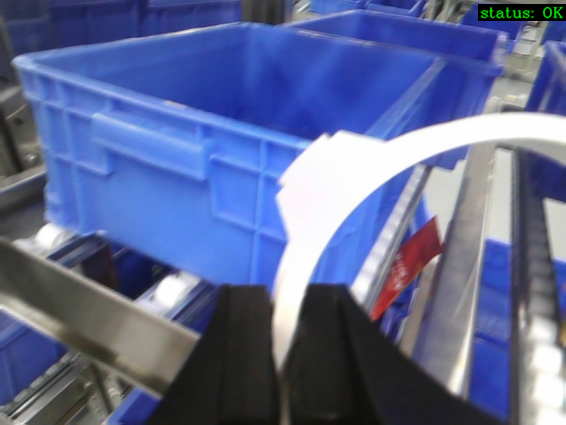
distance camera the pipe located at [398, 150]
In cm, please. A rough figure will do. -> From the look of it, the pipe located at [398, 150] is 11 cm from the camera.
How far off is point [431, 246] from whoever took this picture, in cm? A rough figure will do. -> The depth of point [431, 246] is 99 cm.
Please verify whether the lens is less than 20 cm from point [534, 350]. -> no
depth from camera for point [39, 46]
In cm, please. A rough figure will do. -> The depth at point [39, 46] is 48 cm.
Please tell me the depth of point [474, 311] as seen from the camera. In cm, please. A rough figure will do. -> Measured from the camera, point [474, 311] is 39 cm away.
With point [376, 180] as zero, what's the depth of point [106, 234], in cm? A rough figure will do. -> The depth gap between point [376, 180] and the farther point [106, 234] is 33 cm.
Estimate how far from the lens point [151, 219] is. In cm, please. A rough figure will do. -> The depth at point [151, 219] is 40 cm.
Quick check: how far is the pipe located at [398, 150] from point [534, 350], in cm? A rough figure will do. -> Measured in 3D, the distance from the pipe located at [398, 150] to point [534, 350] is 40 cm.
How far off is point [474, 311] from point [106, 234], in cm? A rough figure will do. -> The actual distance between point [106, 234] and point [474, 311] is close to 36 cm.
